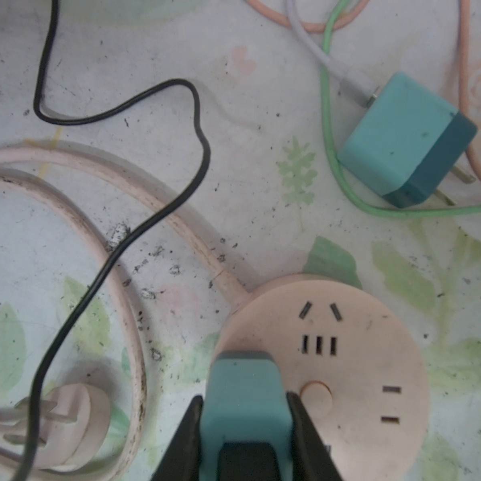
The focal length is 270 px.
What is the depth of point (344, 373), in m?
0.112
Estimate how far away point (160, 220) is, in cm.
15.0
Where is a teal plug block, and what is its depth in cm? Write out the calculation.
Position in the image: (407, 143)
Opposite edges: (366, 114), (447, 173)
Apparent span = √((447 − 366)² + (173 − 114)²) = 100 px
Actual span ≈ 4.4 cm
Depth = focal length × actual span ÷ apparent span = 270 × 4.4 ÷ 100 = 11.9 cm
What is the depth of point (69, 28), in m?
0.152
